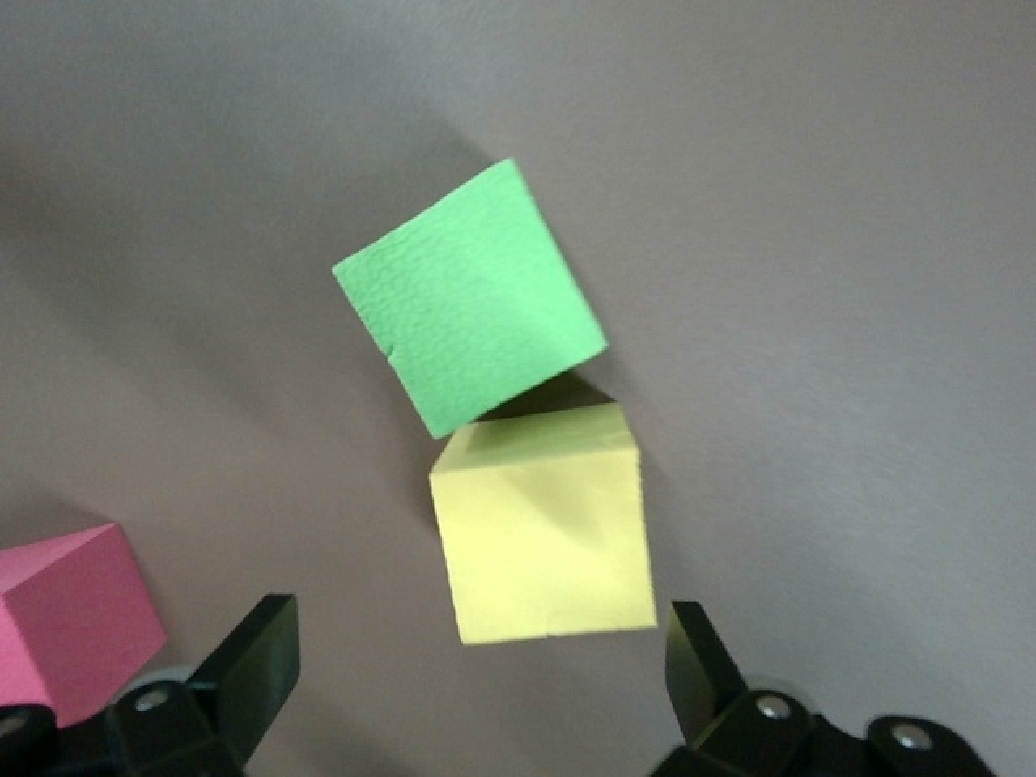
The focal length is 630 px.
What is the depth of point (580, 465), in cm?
18.5
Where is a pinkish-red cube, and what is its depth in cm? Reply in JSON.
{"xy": [65, 614], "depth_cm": 23.4}
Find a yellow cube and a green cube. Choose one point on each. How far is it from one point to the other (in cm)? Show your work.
Yellow cube: pixel (544, 522), depth ~ 19.0 cm
Green cube: pixel (470, 297), depth ~ 17.8 cm
Offset in the image plane ~ 7.0 cm
Depth offset = 19.0 - 17.8 = 1.2 cm
Straight-line distance = sqrt(offset in the image plane**2 + depth offset**2) = sqrt(7.0**2 + 1.2**2) = 7.1 cm
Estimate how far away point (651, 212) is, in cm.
22.7
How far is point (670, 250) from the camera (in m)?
0.229
